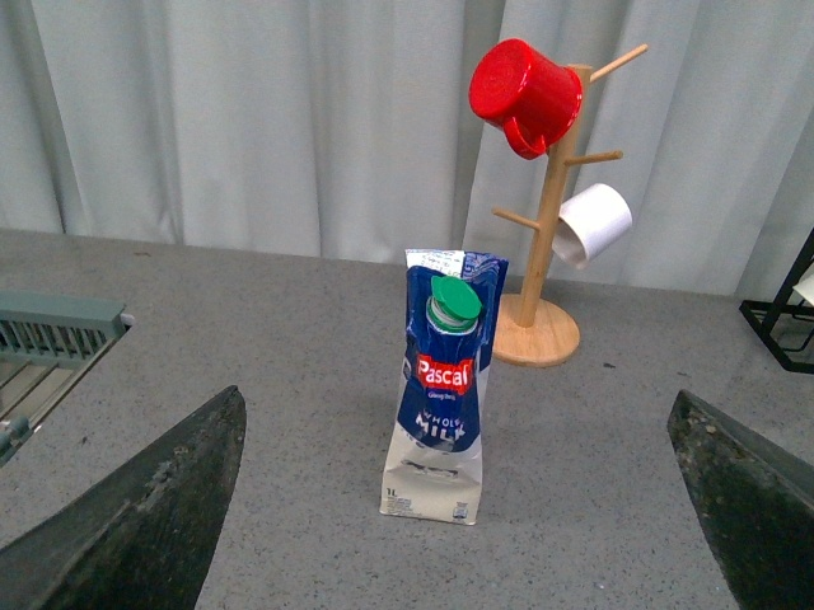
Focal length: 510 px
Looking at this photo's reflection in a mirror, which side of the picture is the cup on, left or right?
left
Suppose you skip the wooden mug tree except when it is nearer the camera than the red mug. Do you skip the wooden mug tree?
yes
